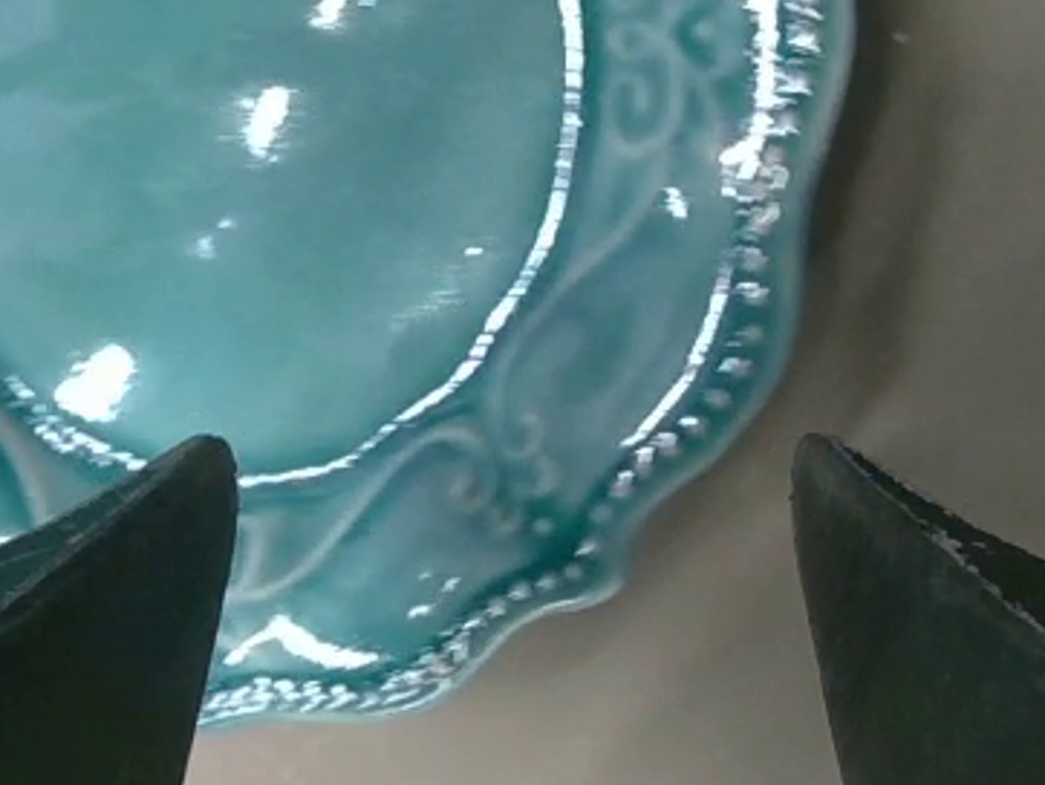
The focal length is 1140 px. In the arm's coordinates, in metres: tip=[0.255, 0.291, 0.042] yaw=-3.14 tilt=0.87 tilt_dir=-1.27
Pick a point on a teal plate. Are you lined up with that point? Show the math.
Teal plate: pixel (275, 27)
Going straight down, the gripper lands at: (565, 435)
Offset right in the picture ≈ -0.052 m
Offset up in the picture ≈ 0.064 m
Picture right, in the arm's axes = (cos(yaw), sin(yaw)) = (cos(-3.14), sin(-3.14)) = (-1.000, -0.002)
Picture up, in the arm's axes = (-sin(yaw), cos(yaw)) = (0.002, -1.000)
Move = offset right × picture right + offset up × picture up = -0.052 × (-1.000, -0.002) + 0.064 × (0.002, -1.000) = (0.052, -0.064) m
New position = tip + move = (0.255, 0.291) + (0.052, -0.064) = (0.307, 0.227) m
Length of the move = √(0.052² + (-0.064)²) = 0.082 m
Lined up (within 0.02 m)? 0.082 ≥ 0.02, so no
